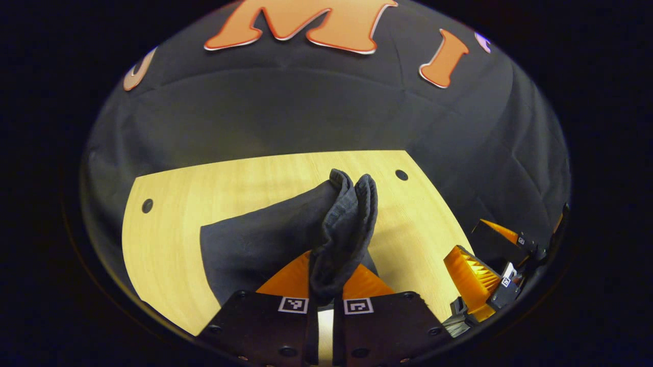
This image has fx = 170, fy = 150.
Looking at the surface at (240, 77) and the surface at (396, 148), what sits nearer the lens is the surface at (240, 77).
Looking at the surface at (209, 255) and the surface at (314, 98), what sits nearer the lens is the surface at (209, 255).
Looking at the surface at (354, 124) and the surface at (391, 225), what sits nearer the lens is the surface at (391, 225).
Relative to the camera, the surface at (193, 157) sits at a depth of 362 millimeters.
